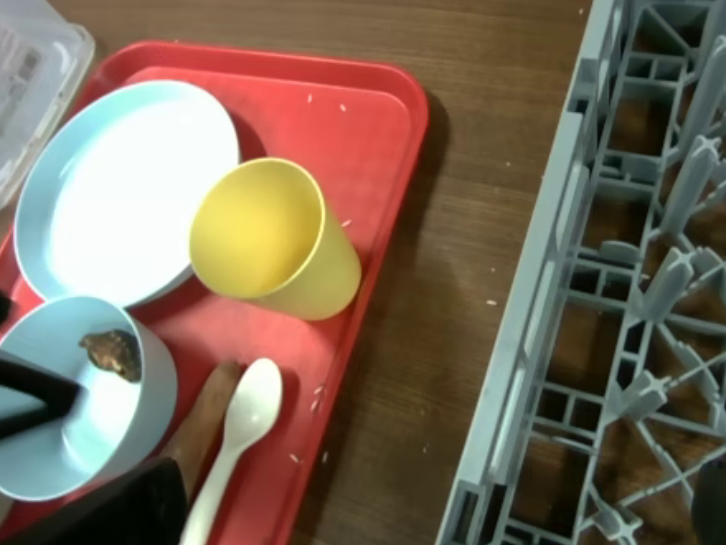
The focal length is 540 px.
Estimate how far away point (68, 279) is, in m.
0.380
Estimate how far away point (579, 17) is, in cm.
37.1
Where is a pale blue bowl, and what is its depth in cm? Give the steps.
Pixel: (78, 450)
Edge pixels: (60, 495), (104, 300)
Span in the image = sqrt((104 - 60)^2 + (495 - 300)^2) = 200 px
Physical span: about 11.5 cm
Depth = focal length * physical span / span in the image = 540 * 11.5 / 200 = 31.1 cm
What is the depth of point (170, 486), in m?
0.091
